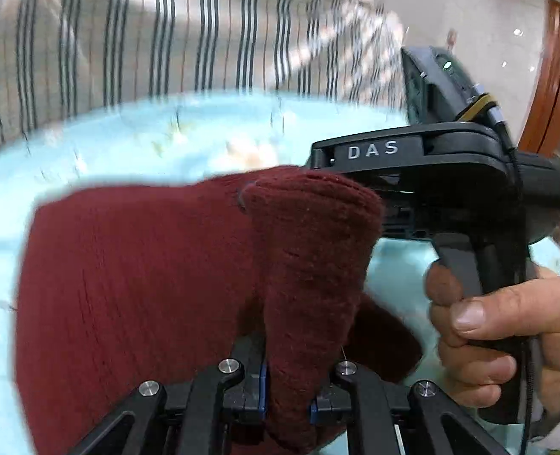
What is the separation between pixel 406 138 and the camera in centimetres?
7.7

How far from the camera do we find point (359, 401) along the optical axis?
5.6 cm

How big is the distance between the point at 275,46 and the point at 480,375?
56.5cm

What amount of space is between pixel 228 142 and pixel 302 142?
110 millimetres

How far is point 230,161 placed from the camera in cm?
31.5

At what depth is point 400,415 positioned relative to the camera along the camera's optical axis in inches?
2.24

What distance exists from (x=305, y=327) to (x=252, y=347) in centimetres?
2.7

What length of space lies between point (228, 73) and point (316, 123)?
186mm

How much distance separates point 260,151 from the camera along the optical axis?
0.339 meters

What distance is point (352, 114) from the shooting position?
0.511m

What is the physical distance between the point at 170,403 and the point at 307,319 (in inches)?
1.90

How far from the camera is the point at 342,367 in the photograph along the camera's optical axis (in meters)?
0.073

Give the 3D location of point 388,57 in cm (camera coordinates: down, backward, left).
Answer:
(-48.6, -57.9, -29.6)

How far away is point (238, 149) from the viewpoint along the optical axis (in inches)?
13.14

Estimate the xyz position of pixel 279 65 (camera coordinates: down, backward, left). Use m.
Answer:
(-0.325, -0.456, 0.003)

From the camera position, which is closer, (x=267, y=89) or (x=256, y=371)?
(x=256, y=371)

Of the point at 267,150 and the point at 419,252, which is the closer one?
the point at 419,252

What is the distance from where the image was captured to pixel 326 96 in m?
0.537

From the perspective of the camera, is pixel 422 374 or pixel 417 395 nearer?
pixel 417 395

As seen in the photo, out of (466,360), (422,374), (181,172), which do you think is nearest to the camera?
(466,360)

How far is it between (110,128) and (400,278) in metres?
0.410

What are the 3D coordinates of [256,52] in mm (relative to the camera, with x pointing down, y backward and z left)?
(-337, -421, 46)

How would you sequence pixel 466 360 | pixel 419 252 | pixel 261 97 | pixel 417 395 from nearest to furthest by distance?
pixel 417 395, pixel 466 360, pixel 419 252, pixel 261 97
